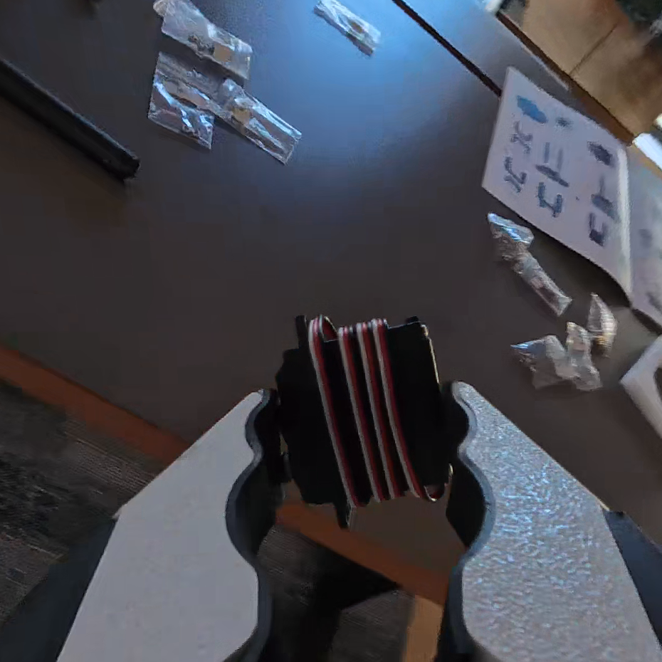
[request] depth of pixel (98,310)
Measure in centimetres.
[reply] 29.8 cm
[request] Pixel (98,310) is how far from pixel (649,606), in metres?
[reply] 0.281 m
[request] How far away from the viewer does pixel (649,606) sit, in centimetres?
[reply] 6.8 cm
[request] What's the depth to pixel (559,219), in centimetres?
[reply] 60.7 cm
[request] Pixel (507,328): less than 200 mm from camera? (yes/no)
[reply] no
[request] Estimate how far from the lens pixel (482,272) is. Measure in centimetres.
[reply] 49.0 cm
